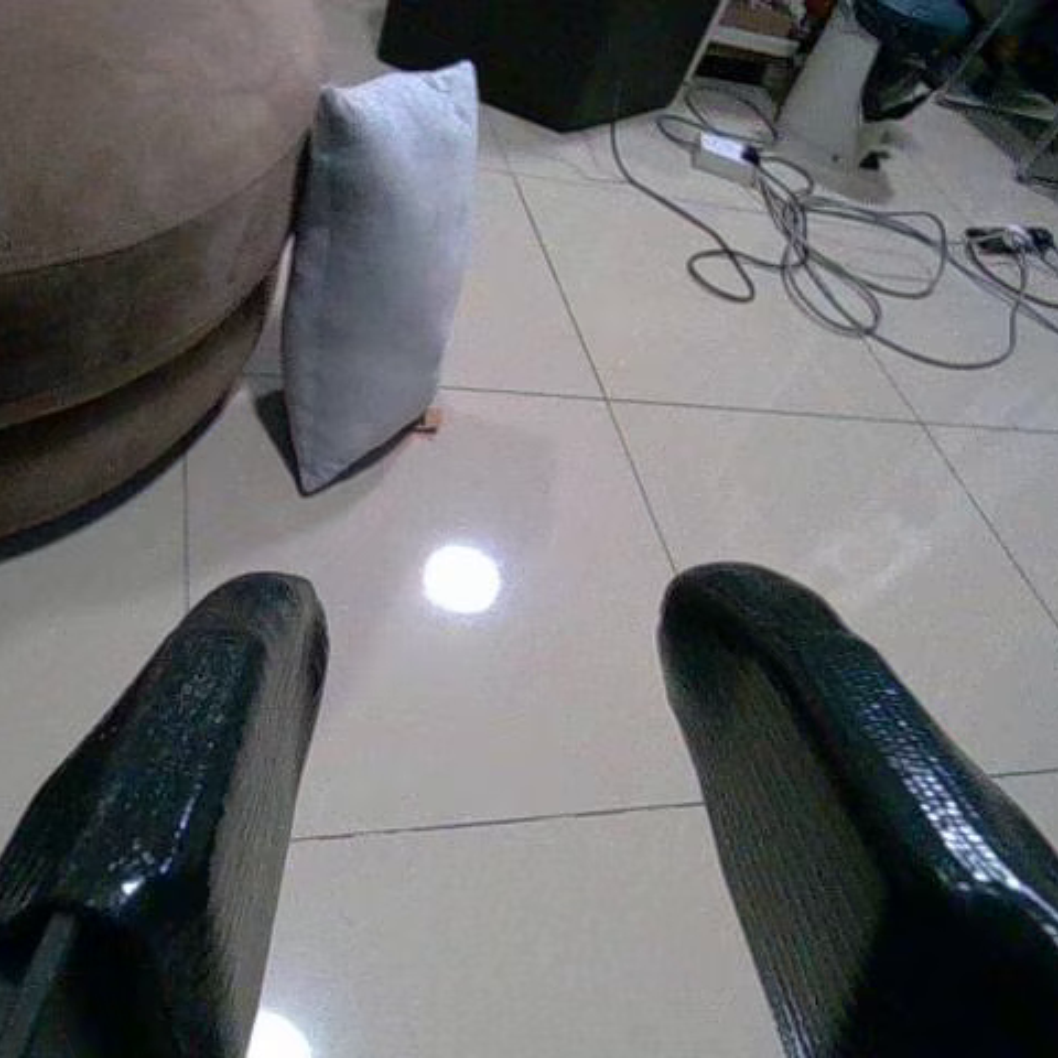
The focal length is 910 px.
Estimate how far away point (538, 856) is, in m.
0.811
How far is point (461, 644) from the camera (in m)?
0.925
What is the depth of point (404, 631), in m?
0.918
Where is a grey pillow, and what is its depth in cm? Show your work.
Location: (386, 203)
Edge pixels: (348, 466), (408, 73)
Span in the image = sqrt((408 - 348)^2 + (466 - 73)^2) = 398 px
Actual span ≈ 39.5 cm
Distance from the camera = focal length * actual span / span in the image = 910 * 39.5 / 398 = 90.3 cm
